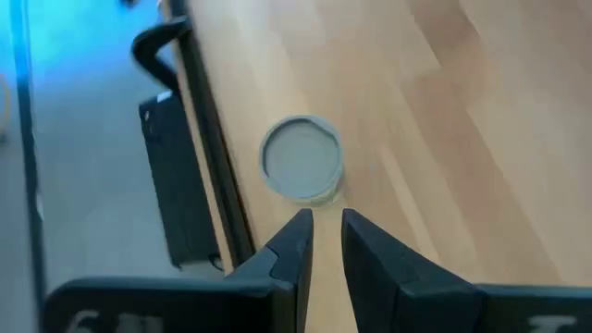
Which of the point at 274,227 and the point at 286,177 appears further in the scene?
the point at 274,227

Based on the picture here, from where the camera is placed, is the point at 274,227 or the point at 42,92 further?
the point at 42,92

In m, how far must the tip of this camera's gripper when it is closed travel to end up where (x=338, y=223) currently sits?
0.186

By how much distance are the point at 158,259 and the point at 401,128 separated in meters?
1.248

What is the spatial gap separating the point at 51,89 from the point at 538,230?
2.175m

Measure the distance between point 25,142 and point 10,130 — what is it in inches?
5.84

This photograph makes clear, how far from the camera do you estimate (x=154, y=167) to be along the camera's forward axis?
772 millimetres

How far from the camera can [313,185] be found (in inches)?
8.82

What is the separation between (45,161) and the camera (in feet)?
5.015

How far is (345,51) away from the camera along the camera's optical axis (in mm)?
334

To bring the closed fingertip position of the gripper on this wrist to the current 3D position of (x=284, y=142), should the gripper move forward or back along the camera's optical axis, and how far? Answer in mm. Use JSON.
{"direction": "forward", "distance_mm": 125}

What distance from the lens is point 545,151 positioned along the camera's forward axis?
0.268 meters

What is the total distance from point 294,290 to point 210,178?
0.893 feet

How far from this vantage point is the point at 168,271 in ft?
4.023

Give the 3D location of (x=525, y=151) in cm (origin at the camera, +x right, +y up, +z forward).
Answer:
(20.8, 1.7, 27.1)

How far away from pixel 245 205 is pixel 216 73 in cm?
16.7

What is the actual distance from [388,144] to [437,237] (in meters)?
0.098

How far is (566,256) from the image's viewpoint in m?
0.246

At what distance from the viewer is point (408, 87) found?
12.16 inches

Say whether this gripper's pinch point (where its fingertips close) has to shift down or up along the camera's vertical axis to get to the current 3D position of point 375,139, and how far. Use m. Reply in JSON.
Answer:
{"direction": "up", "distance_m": 0.050}

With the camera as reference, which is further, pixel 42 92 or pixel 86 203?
pixel 42 92

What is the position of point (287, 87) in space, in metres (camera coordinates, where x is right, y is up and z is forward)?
(-0.013, 0.093, 0.337)

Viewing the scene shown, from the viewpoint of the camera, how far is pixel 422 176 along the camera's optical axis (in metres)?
0.285

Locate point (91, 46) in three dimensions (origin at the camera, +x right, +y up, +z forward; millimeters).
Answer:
(-1165, 691, 1661)

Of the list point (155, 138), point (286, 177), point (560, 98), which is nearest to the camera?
point (286, 177)

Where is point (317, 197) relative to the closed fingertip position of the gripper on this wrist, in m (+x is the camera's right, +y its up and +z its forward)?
(0.004, -0.002, 0.118)

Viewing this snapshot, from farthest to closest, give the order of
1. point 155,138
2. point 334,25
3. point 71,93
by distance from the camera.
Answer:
1. point 71,93
2. point 155,138
3. point 334,25
